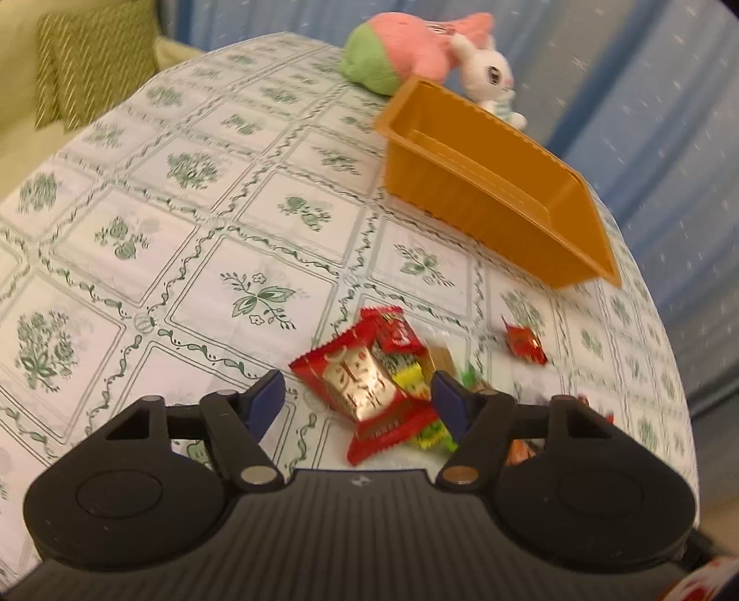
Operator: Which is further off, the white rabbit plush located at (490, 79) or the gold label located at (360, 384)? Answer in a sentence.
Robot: Between the gold label located at (360, 384) and the white rabbit plush located at (490, 79), the one that lies farther from the camera is the white rabbit plush.
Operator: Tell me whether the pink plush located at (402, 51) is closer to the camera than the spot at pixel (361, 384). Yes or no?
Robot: No.
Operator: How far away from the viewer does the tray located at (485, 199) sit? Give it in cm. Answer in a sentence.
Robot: The tray located at (485, 199) lies at roughly 25.4 centimeters from the camera.
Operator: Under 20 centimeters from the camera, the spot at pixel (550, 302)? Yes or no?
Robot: No.
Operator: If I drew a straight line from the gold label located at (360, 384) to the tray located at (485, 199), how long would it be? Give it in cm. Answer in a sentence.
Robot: The direct distance between the gold label located at (360, 384) and the tray located at (485, 199) works out to 18.2 centimeters.
